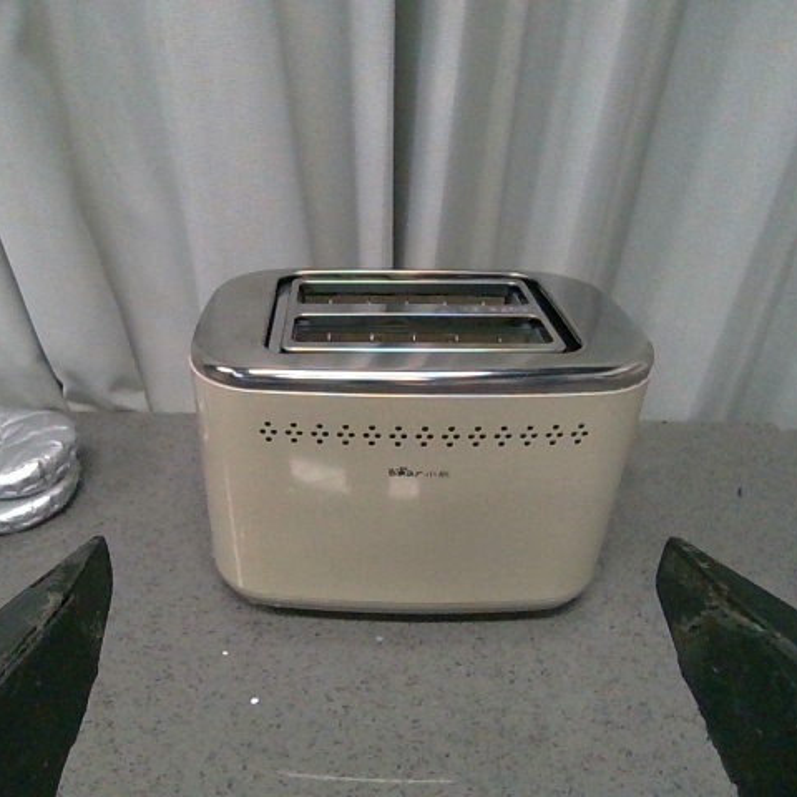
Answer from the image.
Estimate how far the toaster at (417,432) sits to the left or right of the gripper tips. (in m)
0.042 metres right

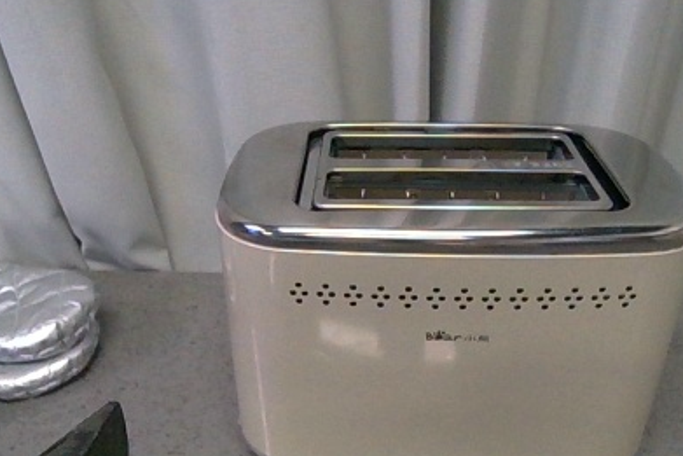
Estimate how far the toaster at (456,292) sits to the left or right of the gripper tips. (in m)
0.045 metres right

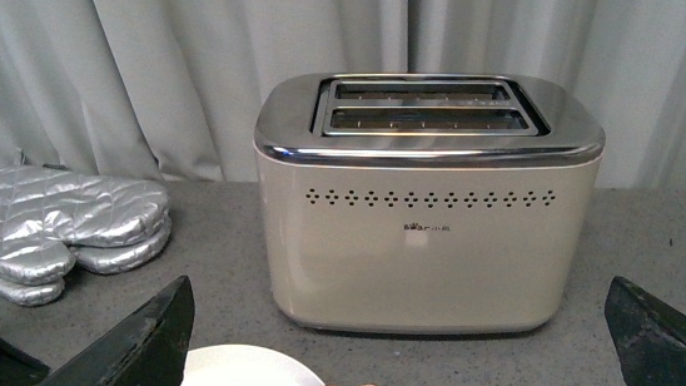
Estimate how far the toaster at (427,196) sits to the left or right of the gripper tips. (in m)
0.043 metres right

